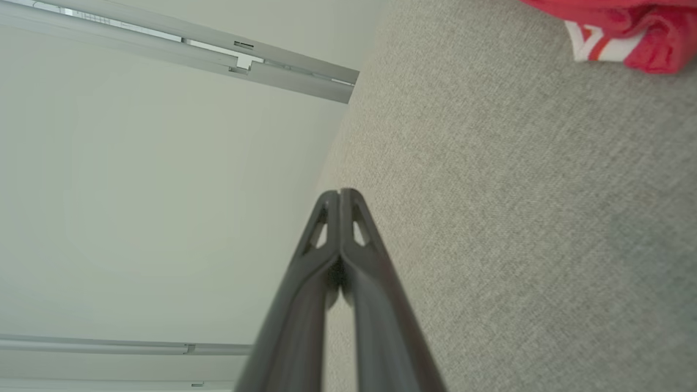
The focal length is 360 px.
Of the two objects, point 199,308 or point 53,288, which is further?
point 199,308

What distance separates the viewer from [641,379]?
0.116m

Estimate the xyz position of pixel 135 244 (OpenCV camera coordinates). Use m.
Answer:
(-0.511, 0.116, 0.843)

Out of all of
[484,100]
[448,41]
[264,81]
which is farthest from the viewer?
[264,81]

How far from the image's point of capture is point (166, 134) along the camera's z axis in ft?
2.265

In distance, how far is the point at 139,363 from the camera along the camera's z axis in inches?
43.69

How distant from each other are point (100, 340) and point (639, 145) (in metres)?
1.314

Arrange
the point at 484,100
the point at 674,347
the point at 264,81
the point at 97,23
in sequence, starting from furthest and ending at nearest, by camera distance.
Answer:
the point at 264,81 > the point at 97,23 > the point at 484,100 > the point at 674,347

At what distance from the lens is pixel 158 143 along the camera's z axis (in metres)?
0.698

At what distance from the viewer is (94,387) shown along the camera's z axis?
105.2 centimetres

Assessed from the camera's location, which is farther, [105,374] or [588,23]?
[105,374]

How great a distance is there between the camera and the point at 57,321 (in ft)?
3.098

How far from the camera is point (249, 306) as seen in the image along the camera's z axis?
1125mm

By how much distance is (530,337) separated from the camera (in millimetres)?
151

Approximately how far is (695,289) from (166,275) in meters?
1.033

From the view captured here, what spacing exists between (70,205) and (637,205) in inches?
36.15

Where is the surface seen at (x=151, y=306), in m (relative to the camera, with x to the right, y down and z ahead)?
(-0.555, 0.312, 1.004)

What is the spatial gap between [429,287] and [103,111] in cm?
68.2

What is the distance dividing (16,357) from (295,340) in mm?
1398

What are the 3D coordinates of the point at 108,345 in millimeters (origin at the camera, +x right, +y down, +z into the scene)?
(-715, 446, 1050)

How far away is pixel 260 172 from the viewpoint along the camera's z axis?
809mm

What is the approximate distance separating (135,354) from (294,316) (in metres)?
1.293

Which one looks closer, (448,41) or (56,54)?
(448,41)
